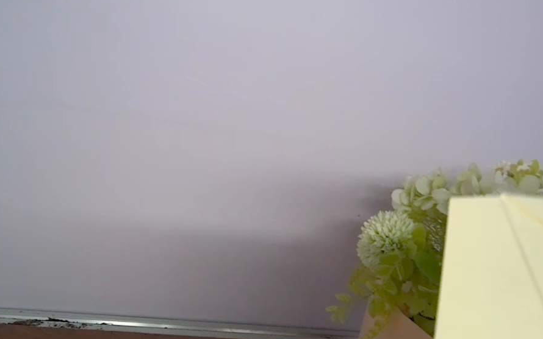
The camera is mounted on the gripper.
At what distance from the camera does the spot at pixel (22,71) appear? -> 413 mm
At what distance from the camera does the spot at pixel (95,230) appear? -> 499 mm
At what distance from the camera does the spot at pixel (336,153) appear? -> 513 mm
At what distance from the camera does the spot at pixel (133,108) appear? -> 448 mm
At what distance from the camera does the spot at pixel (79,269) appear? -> 518 mm
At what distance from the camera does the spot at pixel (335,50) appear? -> 463 mm
